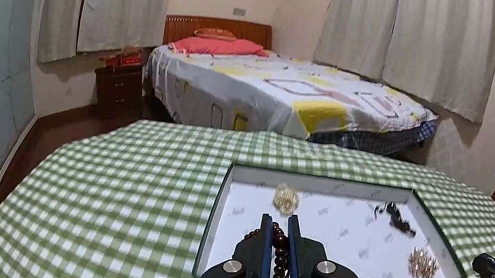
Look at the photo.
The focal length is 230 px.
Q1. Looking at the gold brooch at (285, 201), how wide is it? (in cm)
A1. Roughly 3.8 cm.

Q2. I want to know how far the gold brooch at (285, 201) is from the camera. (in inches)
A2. Roughly 12.9 in.

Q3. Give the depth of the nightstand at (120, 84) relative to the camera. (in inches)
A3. Roughly 62.0 in.

